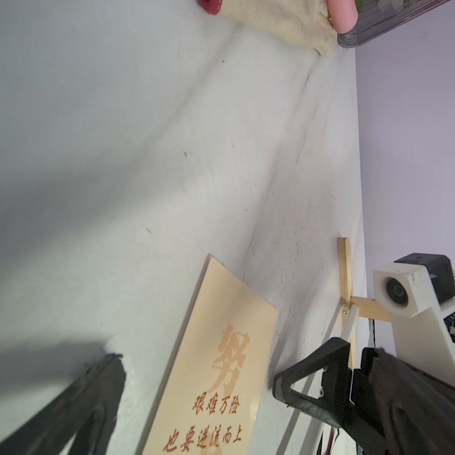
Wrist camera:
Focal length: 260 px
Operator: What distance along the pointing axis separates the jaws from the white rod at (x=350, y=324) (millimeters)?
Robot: 199 mm
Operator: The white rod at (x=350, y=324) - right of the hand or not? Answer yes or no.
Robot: Yes
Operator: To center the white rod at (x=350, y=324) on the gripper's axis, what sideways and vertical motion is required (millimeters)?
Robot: Right by 138 mm and down by 193 mm
